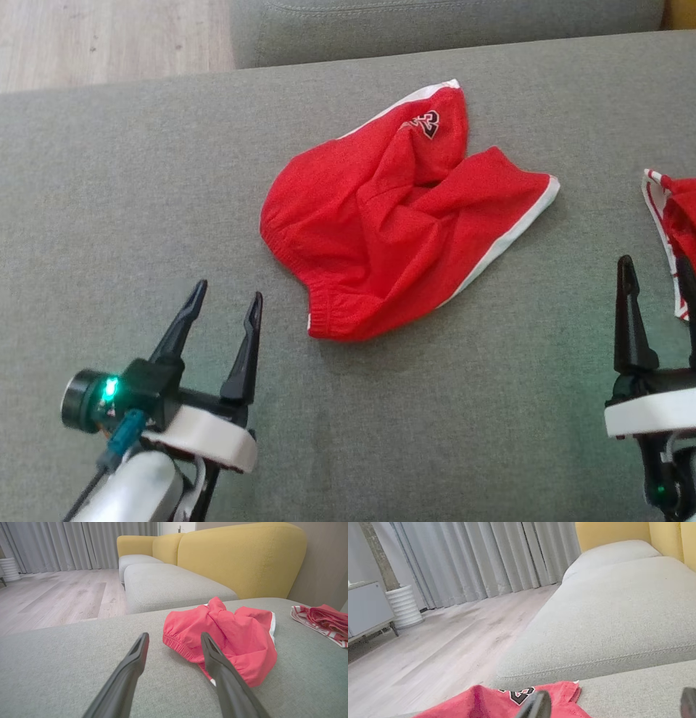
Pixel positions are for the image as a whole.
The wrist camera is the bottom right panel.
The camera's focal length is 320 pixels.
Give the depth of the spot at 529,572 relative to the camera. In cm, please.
385 cm
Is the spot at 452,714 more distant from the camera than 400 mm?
no
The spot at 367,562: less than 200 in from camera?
yes
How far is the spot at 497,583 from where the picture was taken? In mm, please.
3983 mm
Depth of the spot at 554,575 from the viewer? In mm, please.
3788 mm
